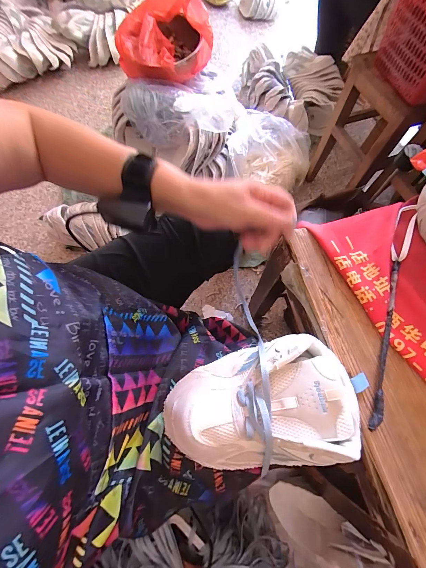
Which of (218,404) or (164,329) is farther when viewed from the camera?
(164,329)

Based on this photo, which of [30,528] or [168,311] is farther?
[168,311]

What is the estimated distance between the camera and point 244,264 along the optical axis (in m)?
0.88

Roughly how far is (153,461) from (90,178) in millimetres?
351

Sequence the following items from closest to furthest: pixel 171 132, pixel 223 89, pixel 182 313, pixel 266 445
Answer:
pixel 266 445 < pixel 182 313 < pixel 171 132 < pixel 223 89

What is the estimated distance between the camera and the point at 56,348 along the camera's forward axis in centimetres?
20.4

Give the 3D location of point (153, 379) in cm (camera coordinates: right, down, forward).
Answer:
(-8.3, 13.4, 37.0)

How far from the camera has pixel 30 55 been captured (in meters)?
1.07

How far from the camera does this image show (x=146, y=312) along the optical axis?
390 mm

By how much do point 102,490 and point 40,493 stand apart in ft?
0.37

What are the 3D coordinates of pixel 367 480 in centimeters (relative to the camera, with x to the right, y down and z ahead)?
(18.8, 23.8, 31.3)

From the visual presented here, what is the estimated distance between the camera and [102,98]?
1136mm

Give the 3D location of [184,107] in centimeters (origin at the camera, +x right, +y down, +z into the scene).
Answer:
(-7.5, -48.0, 68.0)

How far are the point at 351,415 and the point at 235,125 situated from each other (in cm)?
98.5

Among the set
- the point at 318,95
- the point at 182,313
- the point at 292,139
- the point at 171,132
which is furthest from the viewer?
the point at 318,95

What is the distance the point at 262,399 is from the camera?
0.957ft

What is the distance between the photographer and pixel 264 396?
0.958ft

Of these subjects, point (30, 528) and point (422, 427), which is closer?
point (30, 528)

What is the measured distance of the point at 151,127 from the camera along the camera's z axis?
69.7 centimetres

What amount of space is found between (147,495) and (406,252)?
0.47m

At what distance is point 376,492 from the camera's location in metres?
0.30

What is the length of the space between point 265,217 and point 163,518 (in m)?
0.40

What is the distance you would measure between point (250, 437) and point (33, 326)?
0.787 feet
